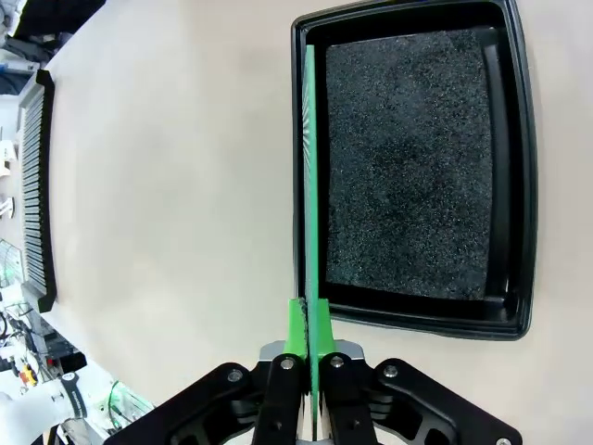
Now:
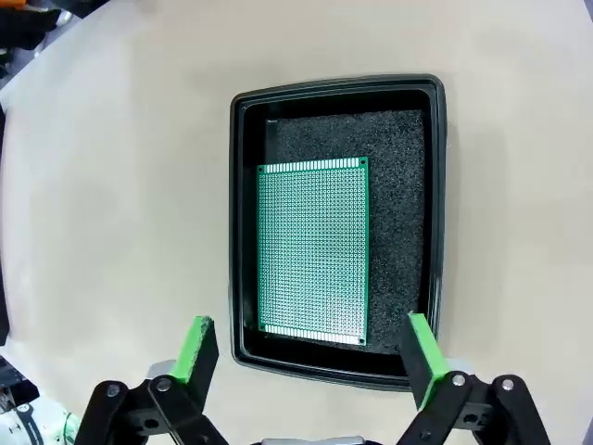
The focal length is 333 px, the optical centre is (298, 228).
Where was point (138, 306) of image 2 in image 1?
[183, 257]
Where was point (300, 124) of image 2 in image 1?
[351, 49]
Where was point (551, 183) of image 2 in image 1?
out of view
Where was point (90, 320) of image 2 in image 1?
[135, 277]
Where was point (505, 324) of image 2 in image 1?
[581, 267]
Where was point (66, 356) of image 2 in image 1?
[110, 318]
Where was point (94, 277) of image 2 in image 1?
[140, 232]
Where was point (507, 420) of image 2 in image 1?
on the gripper
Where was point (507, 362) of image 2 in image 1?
[583, 312]
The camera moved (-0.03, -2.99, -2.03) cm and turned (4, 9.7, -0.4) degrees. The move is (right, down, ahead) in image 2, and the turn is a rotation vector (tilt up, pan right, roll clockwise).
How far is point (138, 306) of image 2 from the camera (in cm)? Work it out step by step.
Match in image 1: (183, 257)
Lens distortion: too large to triangulate
Depth ≈ 29.9 cm
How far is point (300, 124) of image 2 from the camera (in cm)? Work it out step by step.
Match in image 1: (351, 49)
Lens distortion: too large to triangulate
Depth ≈ 22.2 cm
